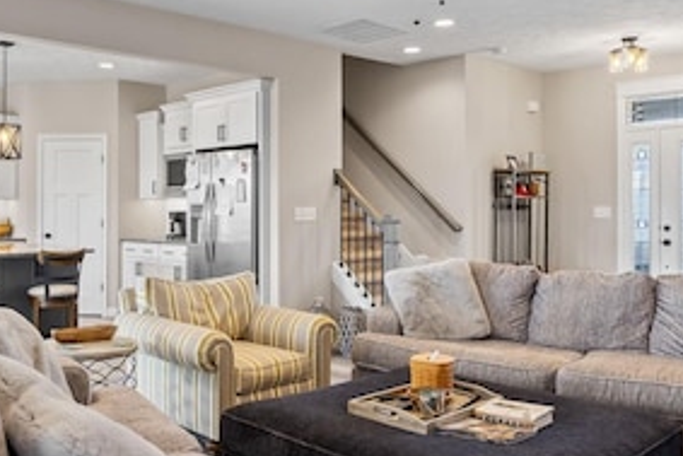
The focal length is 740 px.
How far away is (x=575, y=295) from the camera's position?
4467 mm

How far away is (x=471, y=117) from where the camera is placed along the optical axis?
7573mm

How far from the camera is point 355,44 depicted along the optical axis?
6749 mm

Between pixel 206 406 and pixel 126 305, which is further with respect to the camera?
pixel 126 305

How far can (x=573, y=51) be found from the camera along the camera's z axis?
7434 millimetres

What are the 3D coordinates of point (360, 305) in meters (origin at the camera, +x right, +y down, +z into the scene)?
(0.14, 0.68, 6.58)

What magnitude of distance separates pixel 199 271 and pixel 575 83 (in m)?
4.42

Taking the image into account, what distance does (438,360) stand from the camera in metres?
2.83

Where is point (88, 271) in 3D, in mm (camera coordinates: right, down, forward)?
(-3006, 516, 8462)

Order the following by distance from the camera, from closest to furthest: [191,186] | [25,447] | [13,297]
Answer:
[25,447], [13,297], [191,186]

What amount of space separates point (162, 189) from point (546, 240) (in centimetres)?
429

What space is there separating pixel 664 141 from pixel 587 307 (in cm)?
394

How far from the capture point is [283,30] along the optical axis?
617 cm

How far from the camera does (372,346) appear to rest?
4.42 m

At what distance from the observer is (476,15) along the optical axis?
595cm

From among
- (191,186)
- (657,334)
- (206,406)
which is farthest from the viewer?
(191,186)

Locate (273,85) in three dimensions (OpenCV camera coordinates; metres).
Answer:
(-0.60, -1.21, 6.40)

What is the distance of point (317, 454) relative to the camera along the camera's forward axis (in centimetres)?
252

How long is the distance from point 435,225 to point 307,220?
1742 mm

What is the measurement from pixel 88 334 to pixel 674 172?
593cm

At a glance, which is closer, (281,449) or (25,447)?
(25,447)

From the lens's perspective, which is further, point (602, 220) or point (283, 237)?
point (602, 220)

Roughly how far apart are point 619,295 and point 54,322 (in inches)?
174
